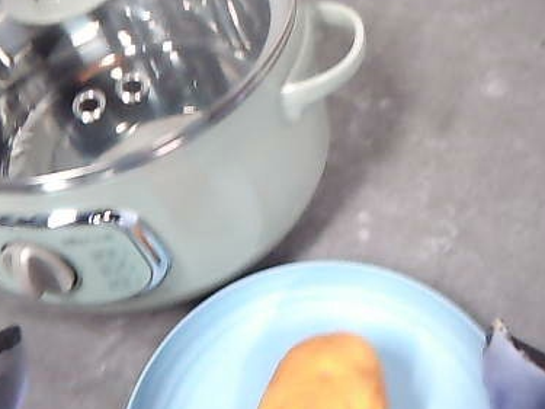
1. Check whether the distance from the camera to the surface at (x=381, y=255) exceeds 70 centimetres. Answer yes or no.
no
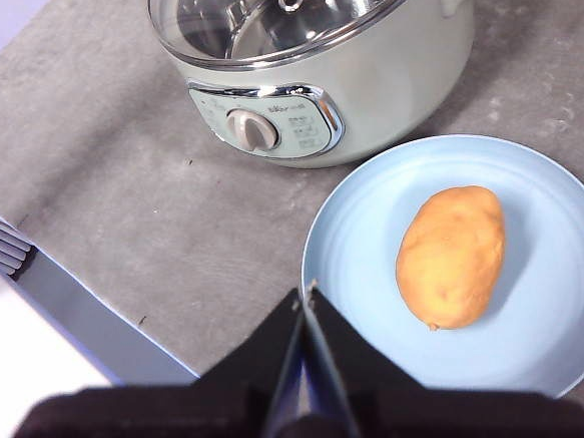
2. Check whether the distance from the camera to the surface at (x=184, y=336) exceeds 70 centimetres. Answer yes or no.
no
